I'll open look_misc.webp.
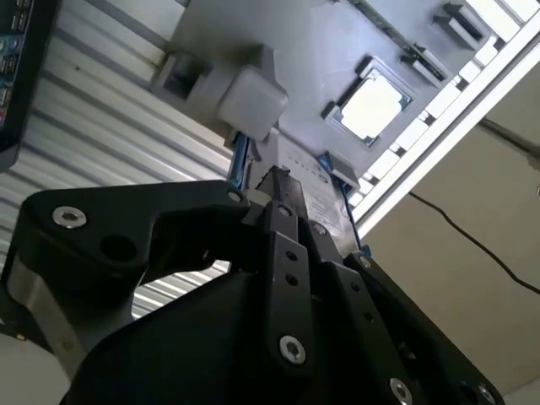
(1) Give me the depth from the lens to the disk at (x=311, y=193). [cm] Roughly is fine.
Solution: About 25 cm.
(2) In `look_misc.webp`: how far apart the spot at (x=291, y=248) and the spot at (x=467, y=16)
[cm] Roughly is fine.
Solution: About 26 cm.
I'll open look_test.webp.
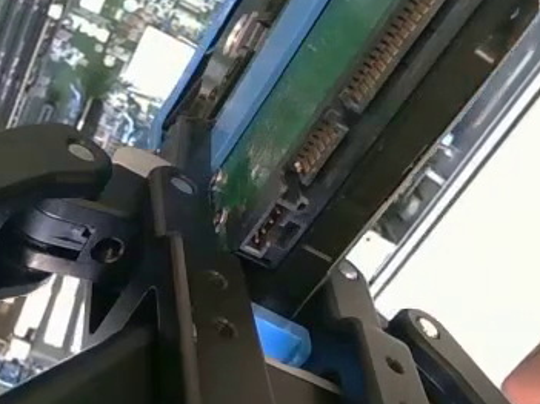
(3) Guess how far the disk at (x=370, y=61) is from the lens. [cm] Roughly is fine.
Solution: About 11 cm.
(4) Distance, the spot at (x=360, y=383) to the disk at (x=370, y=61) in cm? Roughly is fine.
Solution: About 5 cm.
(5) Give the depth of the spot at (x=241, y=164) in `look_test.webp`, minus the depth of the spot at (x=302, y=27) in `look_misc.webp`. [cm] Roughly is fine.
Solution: -14 cm.
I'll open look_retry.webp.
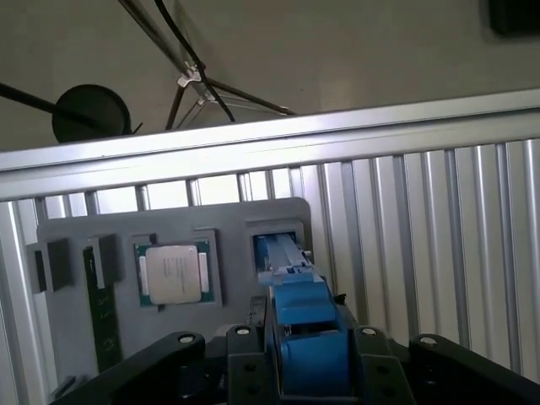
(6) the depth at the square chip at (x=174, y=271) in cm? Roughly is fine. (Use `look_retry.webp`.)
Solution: About 24 cm.
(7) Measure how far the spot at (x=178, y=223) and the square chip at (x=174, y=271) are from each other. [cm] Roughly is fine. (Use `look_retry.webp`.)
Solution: About 4 cm.
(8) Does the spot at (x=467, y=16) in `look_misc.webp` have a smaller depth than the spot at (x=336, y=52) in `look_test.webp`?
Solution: No.
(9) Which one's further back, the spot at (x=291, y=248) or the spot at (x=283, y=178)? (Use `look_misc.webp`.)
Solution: The spot at (x=283, y=178).
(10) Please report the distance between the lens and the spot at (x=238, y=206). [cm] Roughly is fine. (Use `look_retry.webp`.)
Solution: About 25 cm.
